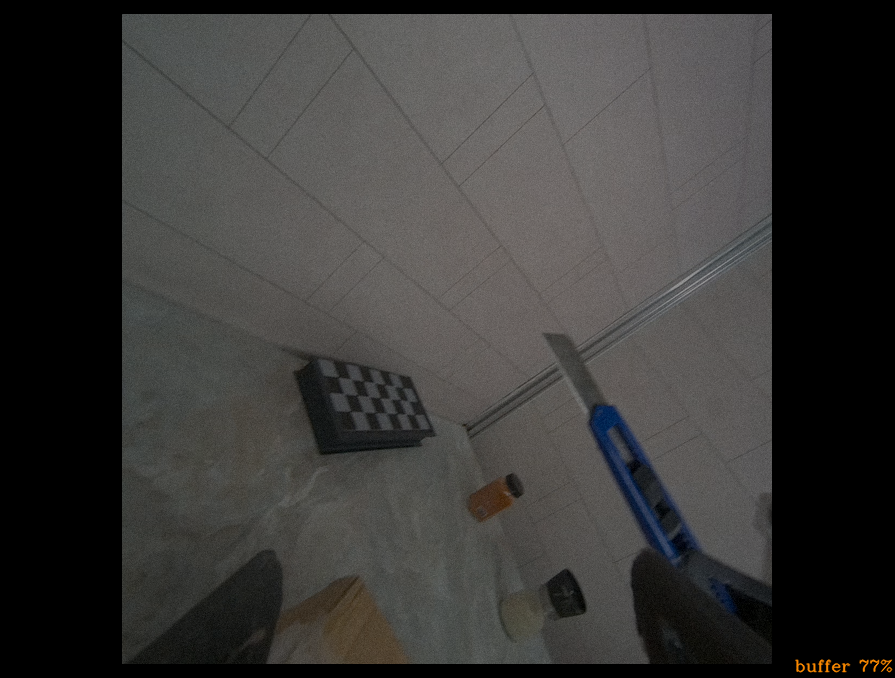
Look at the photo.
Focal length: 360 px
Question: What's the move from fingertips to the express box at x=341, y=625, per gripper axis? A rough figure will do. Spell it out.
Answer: sixty-two millimetres left, then one hundred twenty-six millimetres down, then fifty-nine millimetres forward

